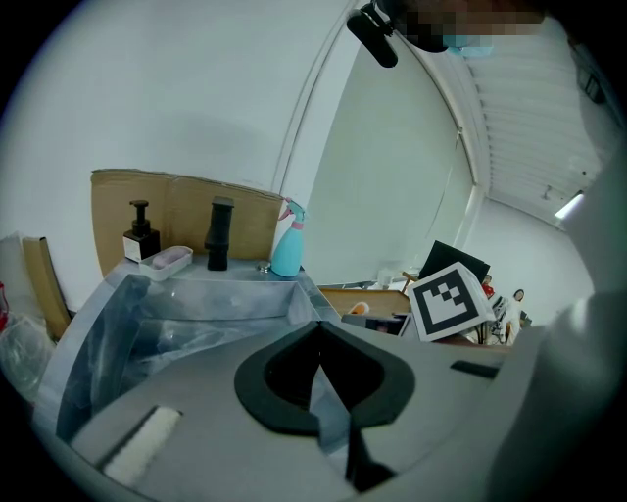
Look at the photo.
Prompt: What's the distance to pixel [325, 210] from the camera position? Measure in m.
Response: ~0.751 m

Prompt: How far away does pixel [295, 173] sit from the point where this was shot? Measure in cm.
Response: ~42.0 cm

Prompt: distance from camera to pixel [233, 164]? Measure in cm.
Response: ~34.5 cm

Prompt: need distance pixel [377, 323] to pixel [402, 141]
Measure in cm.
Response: ~116.3 cm

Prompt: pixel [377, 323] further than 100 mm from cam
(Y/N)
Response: Y

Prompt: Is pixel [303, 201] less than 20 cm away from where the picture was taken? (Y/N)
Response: N

